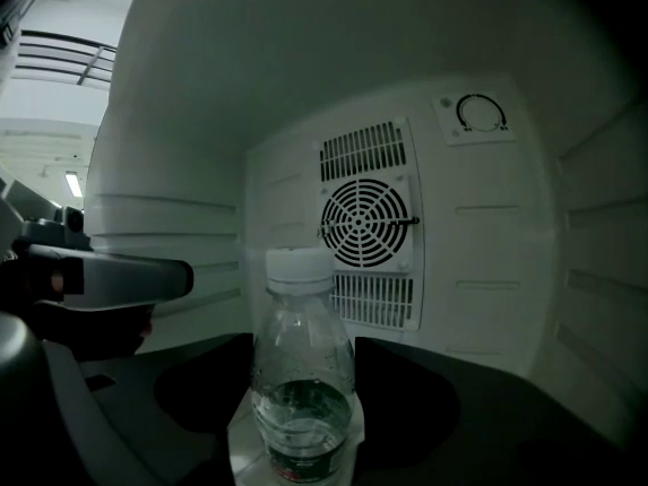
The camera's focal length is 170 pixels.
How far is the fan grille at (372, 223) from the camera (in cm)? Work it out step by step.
True size ~ 7.2 cm
Endpoints: (321, 223), (403, 223)
Size in the image = 403 - 321 = 82 px
Distance = focal length * true size / size in the image = 170 * 7.2 / 82 = 14.9 cm
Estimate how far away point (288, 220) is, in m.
0.20
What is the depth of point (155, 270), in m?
0.08
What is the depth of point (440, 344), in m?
0.11
